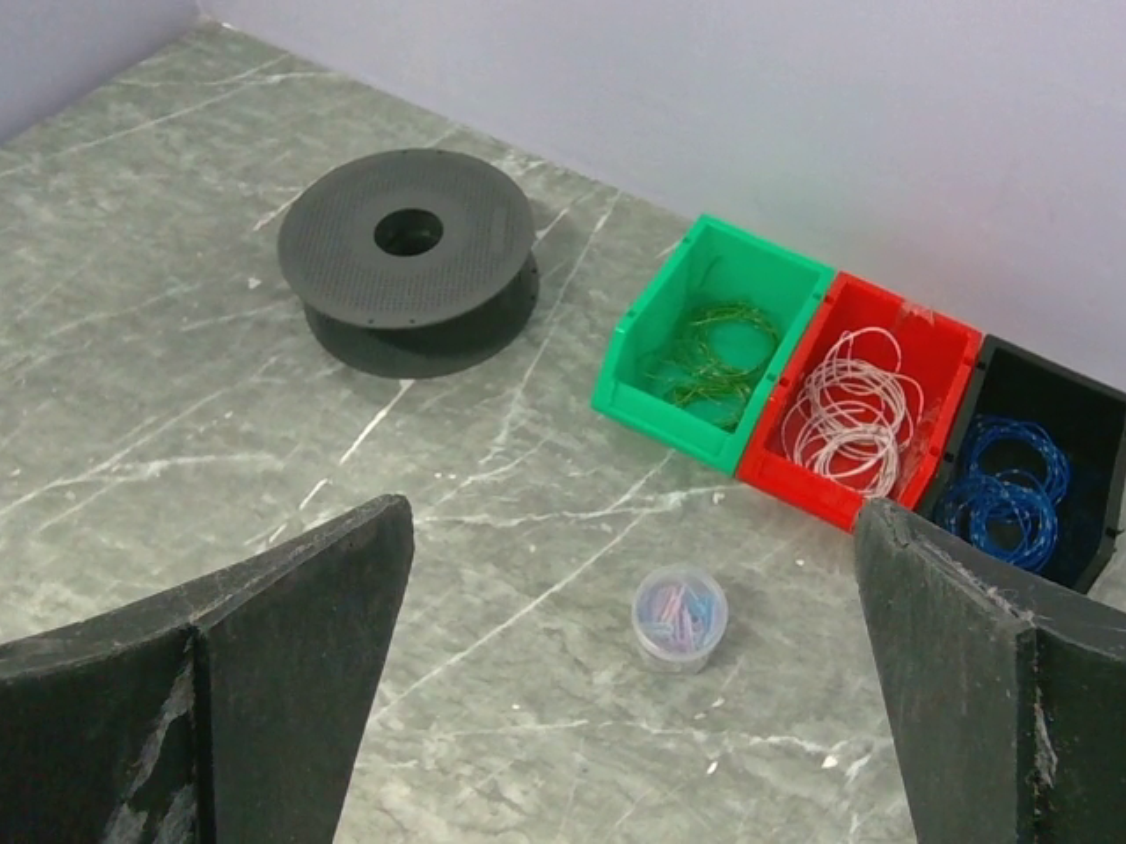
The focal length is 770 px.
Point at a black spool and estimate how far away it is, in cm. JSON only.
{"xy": [407, 232], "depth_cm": 63.2}
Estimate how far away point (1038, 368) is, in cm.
56.9
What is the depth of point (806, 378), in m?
0.615
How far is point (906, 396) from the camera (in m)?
0.624
